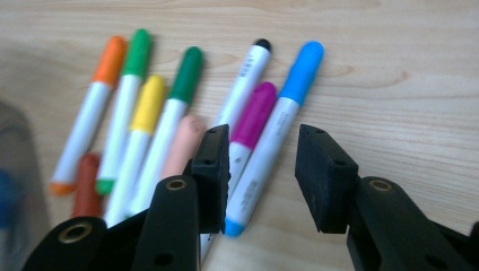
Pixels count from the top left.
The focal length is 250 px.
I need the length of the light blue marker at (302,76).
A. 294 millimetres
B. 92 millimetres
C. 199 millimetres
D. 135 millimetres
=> D
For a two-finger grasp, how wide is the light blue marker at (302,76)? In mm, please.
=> 14 millimetres.
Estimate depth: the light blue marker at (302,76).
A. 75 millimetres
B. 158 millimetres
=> B
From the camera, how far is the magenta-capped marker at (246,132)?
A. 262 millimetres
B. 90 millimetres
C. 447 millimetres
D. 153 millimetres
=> D
